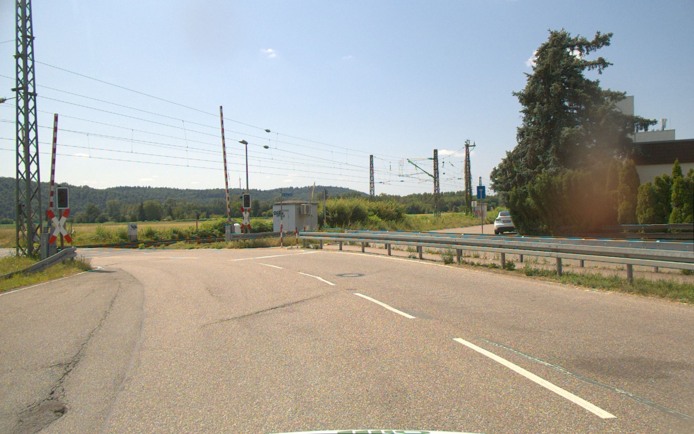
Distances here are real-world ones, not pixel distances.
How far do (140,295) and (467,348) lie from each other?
7.60 m

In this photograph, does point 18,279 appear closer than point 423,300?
No

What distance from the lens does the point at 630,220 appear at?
23.7 metres

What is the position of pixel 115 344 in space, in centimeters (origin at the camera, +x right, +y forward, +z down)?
(-288, 708, 151)

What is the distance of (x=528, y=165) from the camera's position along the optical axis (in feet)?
94.4

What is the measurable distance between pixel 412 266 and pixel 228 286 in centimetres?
586

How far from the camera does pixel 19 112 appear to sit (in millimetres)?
23051

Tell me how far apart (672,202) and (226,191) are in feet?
70.6

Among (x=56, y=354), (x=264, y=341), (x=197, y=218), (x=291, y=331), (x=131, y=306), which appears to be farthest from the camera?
(x=197, y=218)

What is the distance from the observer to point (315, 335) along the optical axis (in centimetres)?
751

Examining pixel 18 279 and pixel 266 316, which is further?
pixel 18 279

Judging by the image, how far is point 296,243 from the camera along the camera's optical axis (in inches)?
1241

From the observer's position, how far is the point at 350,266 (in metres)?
17.2

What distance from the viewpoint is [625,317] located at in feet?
28.4

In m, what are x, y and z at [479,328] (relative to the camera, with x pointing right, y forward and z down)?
(1.74, 8.01, 1.50)

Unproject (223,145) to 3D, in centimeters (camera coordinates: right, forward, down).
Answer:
(-708, 3195, -354)

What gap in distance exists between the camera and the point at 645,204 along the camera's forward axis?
75.4 ft

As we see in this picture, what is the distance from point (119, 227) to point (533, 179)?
35159 mm

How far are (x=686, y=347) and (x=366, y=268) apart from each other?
34.1ft

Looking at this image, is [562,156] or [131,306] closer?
[131,306]

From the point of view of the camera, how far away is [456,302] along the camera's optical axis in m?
10.3

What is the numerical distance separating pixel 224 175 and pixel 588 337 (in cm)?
2704

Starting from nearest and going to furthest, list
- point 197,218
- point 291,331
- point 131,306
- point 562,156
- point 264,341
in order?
point 264,341 → point 291,331 → point 131,306 → point 562,156 → point 197,218
